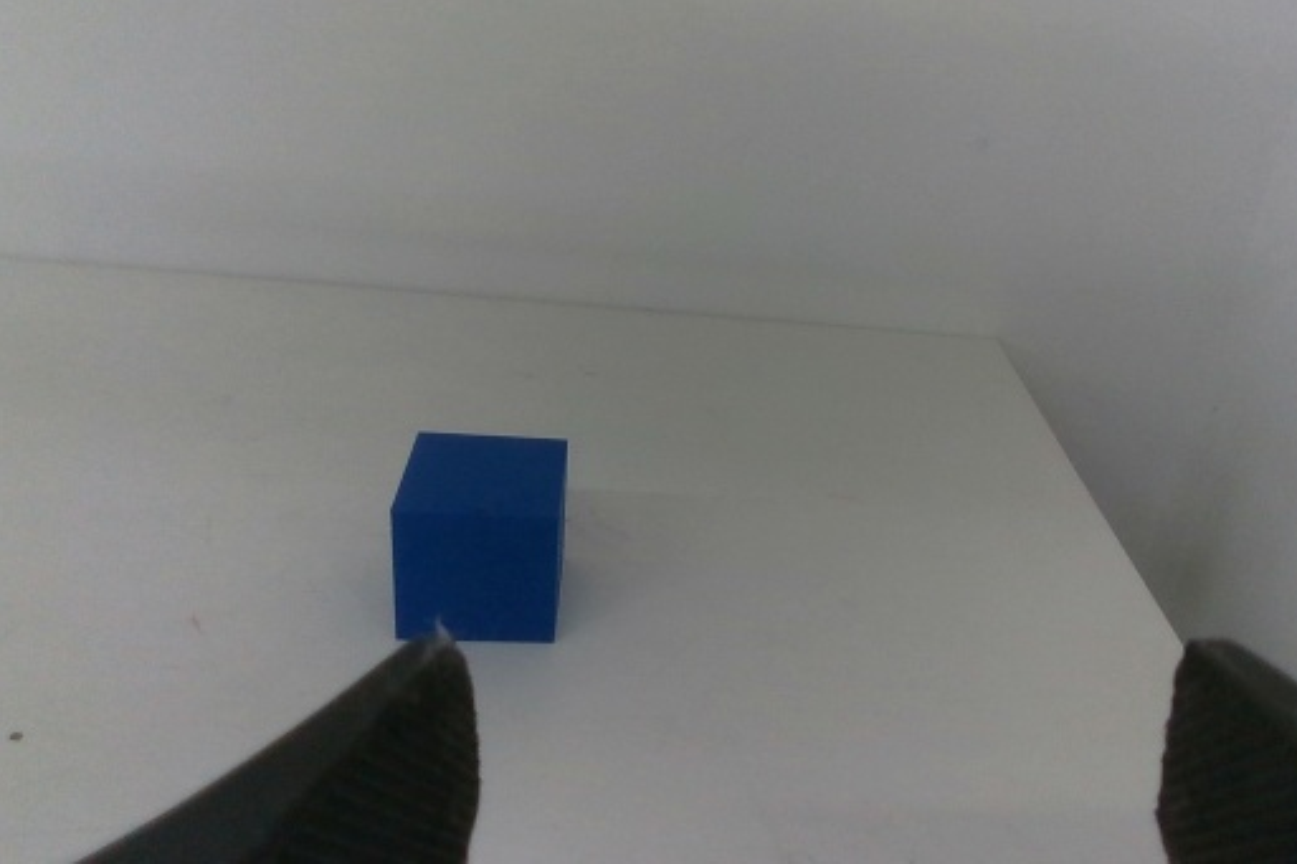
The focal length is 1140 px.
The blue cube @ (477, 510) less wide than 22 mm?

No.

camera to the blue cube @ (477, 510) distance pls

Roughly 362 mm.

